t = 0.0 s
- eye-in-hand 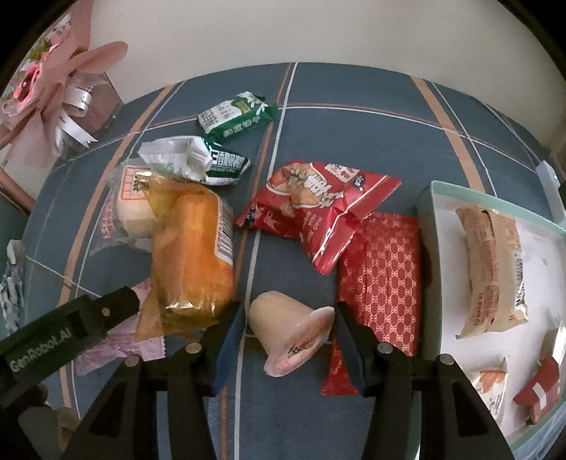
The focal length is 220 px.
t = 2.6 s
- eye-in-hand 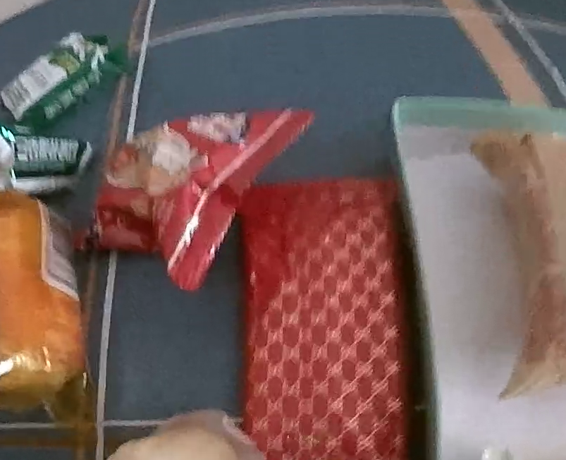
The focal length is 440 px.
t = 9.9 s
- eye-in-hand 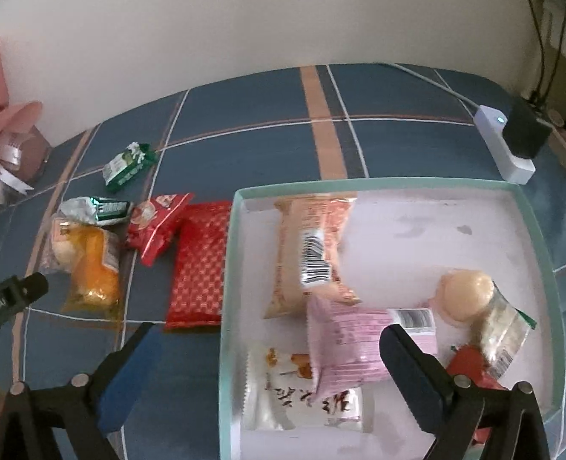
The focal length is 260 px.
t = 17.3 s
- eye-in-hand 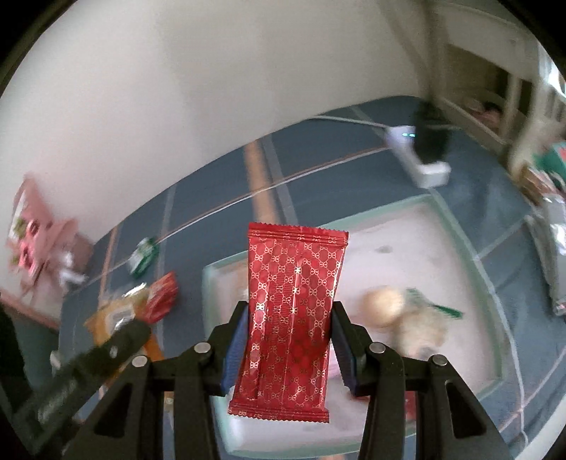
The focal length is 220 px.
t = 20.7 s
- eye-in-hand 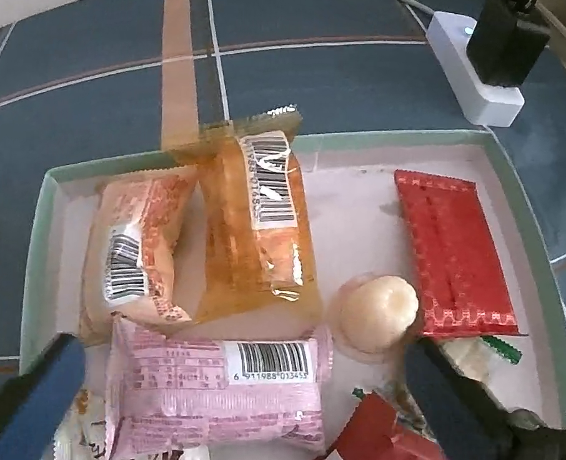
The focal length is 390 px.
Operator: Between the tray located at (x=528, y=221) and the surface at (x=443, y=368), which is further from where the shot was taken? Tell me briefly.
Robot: The tray located at (x=528, y=221), I'd say.
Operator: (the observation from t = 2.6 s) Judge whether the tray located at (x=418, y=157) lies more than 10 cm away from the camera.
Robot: Yes.
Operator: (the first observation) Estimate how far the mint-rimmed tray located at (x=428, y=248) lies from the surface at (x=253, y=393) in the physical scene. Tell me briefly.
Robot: Looks like 14.4 cm.
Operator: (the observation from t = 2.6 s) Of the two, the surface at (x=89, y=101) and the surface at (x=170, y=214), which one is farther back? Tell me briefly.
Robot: The surface at (x=89, y=101) is farther.
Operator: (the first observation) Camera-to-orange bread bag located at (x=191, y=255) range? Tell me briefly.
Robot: Somewhere near 10.2 cm.
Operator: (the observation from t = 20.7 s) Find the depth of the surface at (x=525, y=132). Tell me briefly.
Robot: It's about 26.9 cm away.
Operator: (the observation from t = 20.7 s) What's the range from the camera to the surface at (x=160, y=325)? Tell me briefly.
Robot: 15.9 cm, roughly.
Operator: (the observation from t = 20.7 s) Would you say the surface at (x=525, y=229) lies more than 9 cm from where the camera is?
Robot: Yes.
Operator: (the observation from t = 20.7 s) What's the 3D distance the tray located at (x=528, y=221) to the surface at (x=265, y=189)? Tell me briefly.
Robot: Looks like 16.6 cm.
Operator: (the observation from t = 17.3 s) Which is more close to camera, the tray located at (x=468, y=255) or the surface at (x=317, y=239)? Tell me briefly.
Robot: The surface at (x=317, y=239) is closer to the camera.
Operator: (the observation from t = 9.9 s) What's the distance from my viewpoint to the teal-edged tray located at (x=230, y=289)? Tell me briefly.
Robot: Maybe 18.2 cm.
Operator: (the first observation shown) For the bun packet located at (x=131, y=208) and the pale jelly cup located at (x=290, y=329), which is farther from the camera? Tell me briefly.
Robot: I think the bun packet.
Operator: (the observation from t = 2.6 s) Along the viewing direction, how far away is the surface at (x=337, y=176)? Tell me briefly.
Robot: Somewhere near 17.7 cm.
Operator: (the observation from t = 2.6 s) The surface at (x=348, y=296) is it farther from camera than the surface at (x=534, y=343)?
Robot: Yes.
